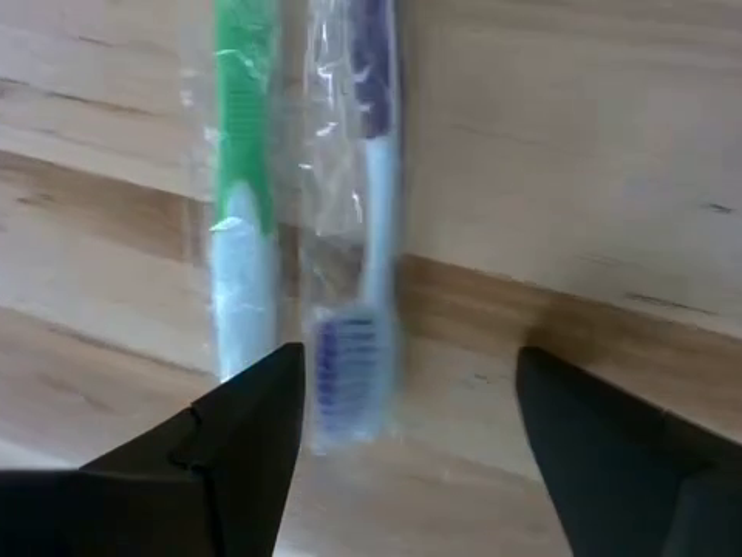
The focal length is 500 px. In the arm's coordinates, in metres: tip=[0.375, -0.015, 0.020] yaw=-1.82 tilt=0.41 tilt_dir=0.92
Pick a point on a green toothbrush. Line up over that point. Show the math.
Green toothbrush: pixel (243, 234)
Where the gripper would land: (434, 360)
Error right in the picture: about -0.040 m
Error up in the picture: about 0.029 m
Picture right, in the arm's axes = (cos(yaw), sin(yaw)) = (cos(-1.82), sin(-1.82)) = (-0.247, -0.969)
Picture up, in the arm's axes = (-sin(yaw), cos(yaw)) = (0.969, -0.247)
Move = error right * picture right + error up * picture up = -0.040 * (-0.247, -0.969) + 0.029 * (0.969, -0.247) = (0.038, 0.032) m
New position = tip + move = (0.375, -0.015) + (0.038, 0.032) = (0.413, 0.017) m
Length of the move = sqrt(0.038^2 + 0.032^2) = 0.050 m
Already lined up (within 0.02 m)? 0.050 >= 0.02, so no
